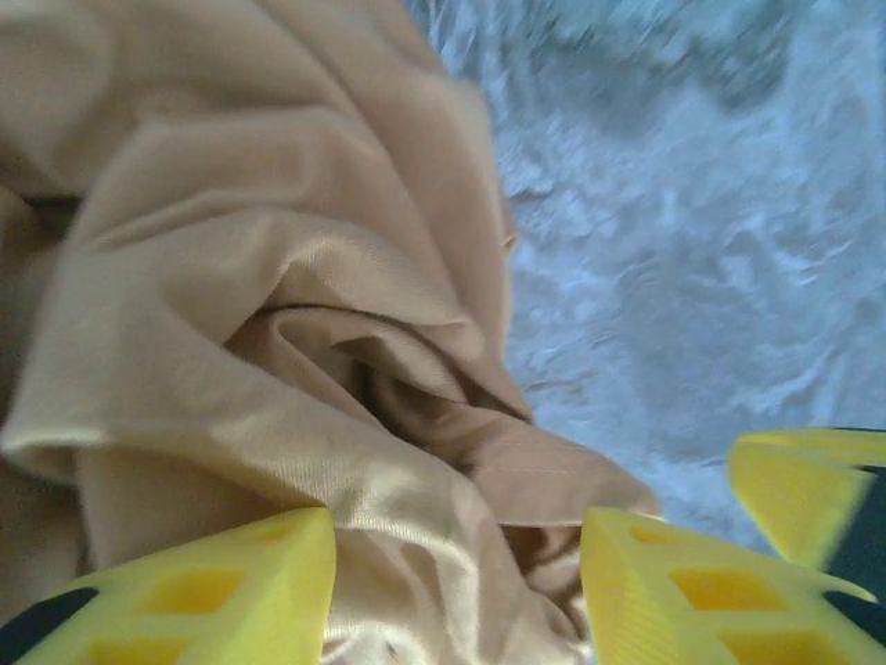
Left or right of the claw is the cloth at (259, 236)? Reply in plain English.
Answer: Measured against the claw, the cloth at (259, 236) lies left.
Give the along-axis distance from the fingertip plane to the cloth at (259, 236). Reply in plain English.
Answer: To be level with the cloth at (259, 236), the gripper must still advance 1.8 centimeters.
